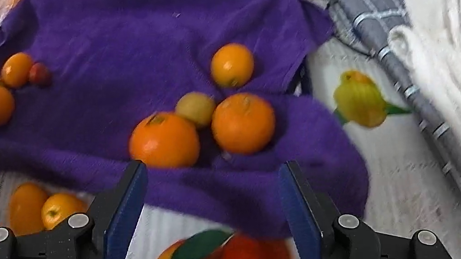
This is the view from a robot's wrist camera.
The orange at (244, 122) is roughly 4.0cm across.
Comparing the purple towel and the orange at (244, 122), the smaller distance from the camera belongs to the orange.
